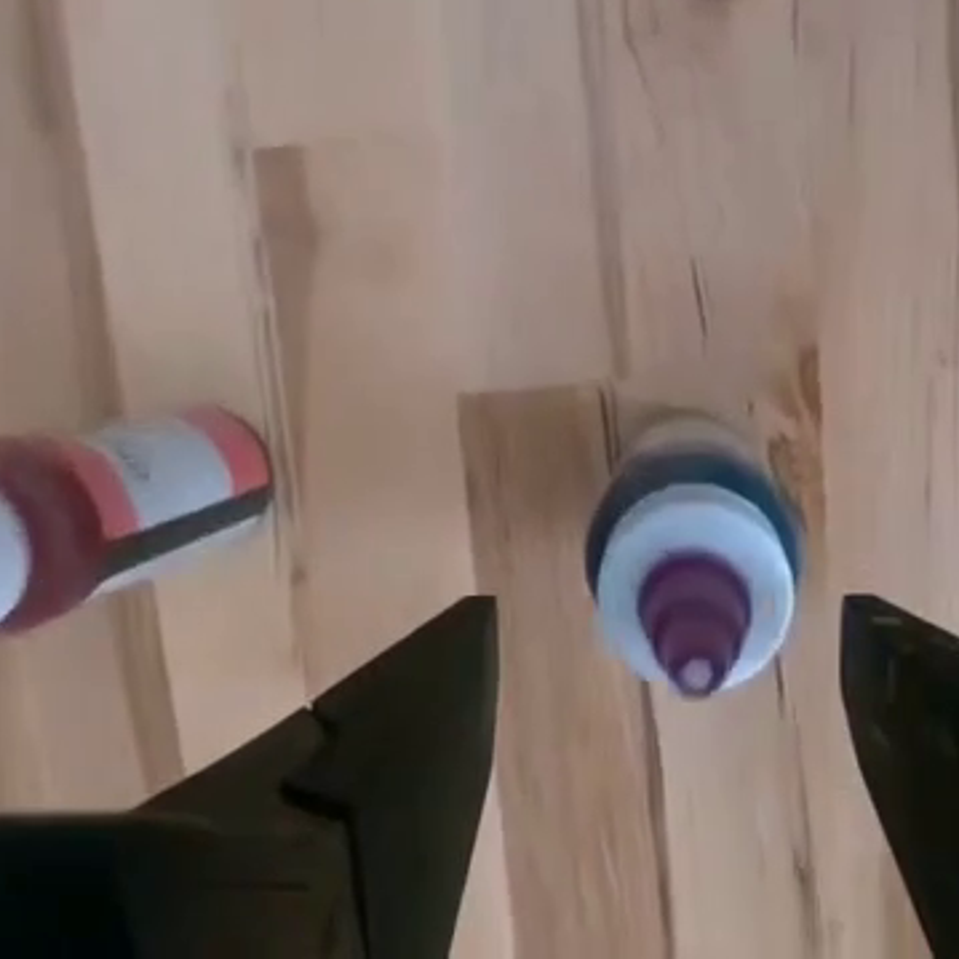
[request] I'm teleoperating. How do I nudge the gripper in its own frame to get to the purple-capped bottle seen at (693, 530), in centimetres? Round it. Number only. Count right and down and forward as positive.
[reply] (0, -1, 1)
